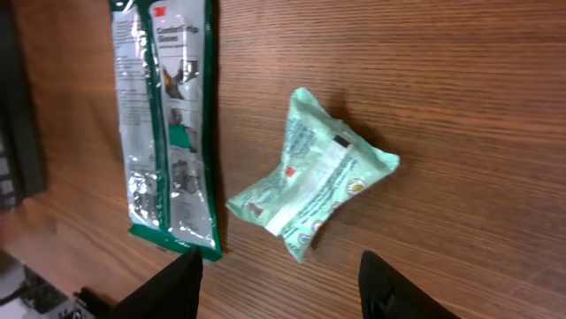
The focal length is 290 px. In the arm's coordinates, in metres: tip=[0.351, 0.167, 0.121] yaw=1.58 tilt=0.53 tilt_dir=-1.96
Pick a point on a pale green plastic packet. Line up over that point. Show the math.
Pale green plastic packet: pixel (332, 165)
Where the gripper would land: (354, 184)
Offset right in the image ≈ -0.013 m
Offset up in the image ≈ 0.011 m
Image right, in the arm's axes = (cos(yaw), sin(yaw)) = (cos(1.58), sin(1.58)) = (-0.009, 1.000)
Image up, in the arm's axes = (-sin(yaw), cos(yaw)) = (-1.000, -0.009)
Move = offset right · image right + offset up · image up = -0.013 · (-0.009, 1.000) + 0.011 · (-1.000, -0.009) = (-0.011, -0.013) m
New position = tip + move = (0.351, 0.167) + (-0.011, -0.013) = (0.340, 0.154) m
Length of the move = √((-0.011)² + (-0.013)²) = 0.017 m
Lined up to begin with (within 0.02 m)? 0.017 < 0.02, so yes
